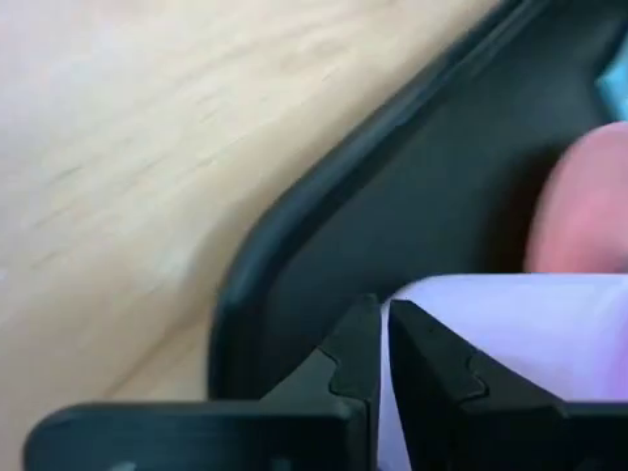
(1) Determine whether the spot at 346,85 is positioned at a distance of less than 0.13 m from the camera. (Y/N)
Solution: N
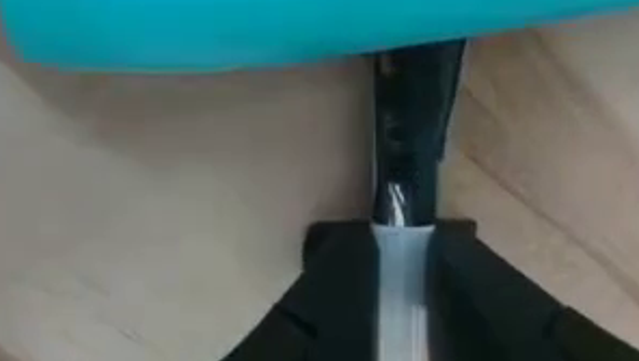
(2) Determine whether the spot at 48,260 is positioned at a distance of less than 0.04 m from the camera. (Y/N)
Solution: N
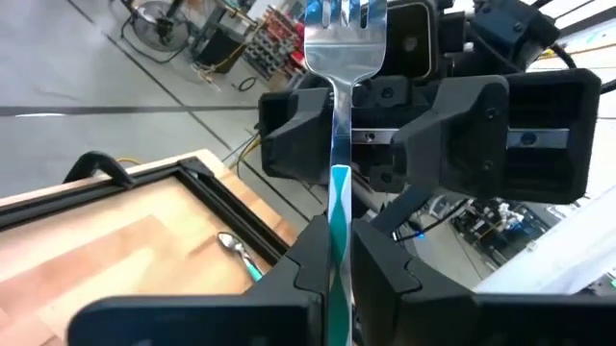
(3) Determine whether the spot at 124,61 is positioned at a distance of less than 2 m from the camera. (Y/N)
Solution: N
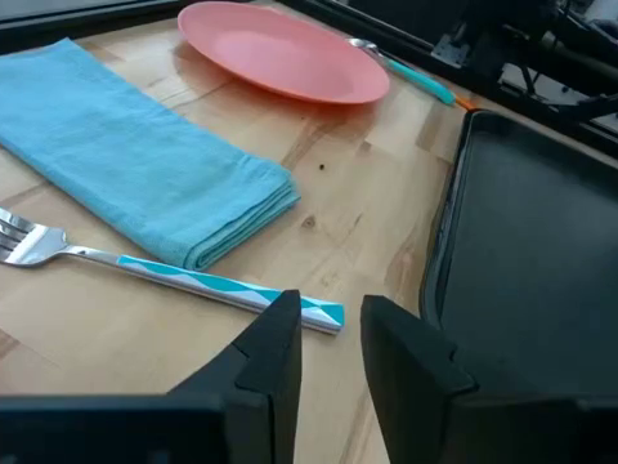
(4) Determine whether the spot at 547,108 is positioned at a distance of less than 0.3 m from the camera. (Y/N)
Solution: N
